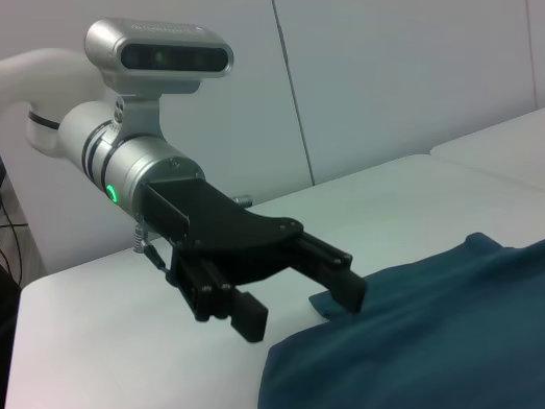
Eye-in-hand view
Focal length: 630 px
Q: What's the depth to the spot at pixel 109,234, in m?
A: Roughly 0.893 m.
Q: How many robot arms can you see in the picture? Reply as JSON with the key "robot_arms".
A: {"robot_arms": 1}
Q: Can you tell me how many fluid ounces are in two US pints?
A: Two US pints make 32 US fluid ounces.
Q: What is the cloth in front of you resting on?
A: A white tabletop
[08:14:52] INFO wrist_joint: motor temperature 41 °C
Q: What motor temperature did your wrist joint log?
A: 41 °C
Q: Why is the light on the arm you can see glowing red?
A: The glowing light on that arm is green, not red.
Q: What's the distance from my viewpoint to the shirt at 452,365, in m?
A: Roughly 0.464 m.
